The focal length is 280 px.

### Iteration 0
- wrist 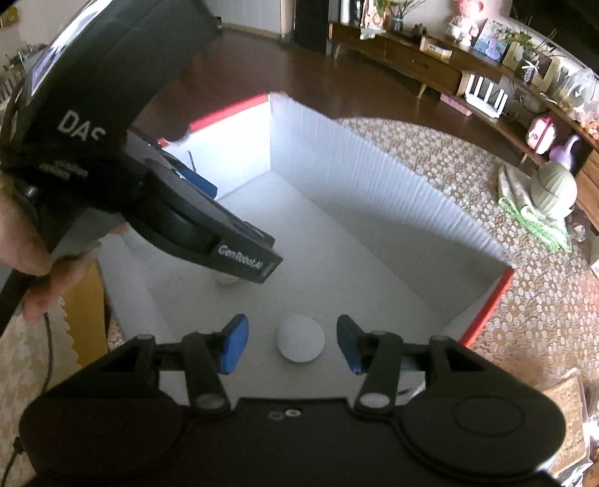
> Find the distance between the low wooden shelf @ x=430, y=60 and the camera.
1.241 m
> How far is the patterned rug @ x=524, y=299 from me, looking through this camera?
0.247 m
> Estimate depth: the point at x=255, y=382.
0.210 m

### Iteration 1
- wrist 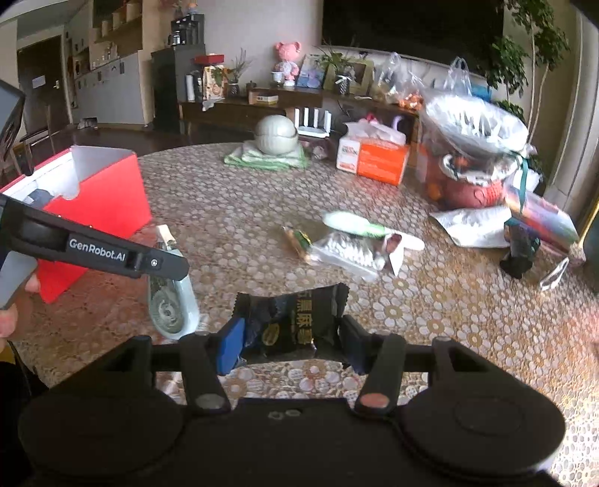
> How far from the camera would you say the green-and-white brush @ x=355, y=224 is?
0.322 m
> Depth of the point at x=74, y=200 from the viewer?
0.248 m
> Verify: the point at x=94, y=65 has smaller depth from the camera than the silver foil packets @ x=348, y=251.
Nope
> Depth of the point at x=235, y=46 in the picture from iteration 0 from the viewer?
2.211 m
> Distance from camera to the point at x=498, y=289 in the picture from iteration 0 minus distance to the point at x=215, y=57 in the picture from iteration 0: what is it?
-1.903 m
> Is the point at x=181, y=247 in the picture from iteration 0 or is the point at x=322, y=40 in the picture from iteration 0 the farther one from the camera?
The point at x=322, y=40 in the picture from iteration 0
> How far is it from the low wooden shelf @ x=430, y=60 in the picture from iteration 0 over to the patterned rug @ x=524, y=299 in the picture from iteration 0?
1.689 m
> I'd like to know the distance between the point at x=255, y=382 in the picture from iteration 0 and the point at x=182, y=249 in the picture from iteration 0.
0.153 m
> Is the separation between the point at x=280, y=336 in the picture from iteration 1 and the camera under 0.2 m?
Yep
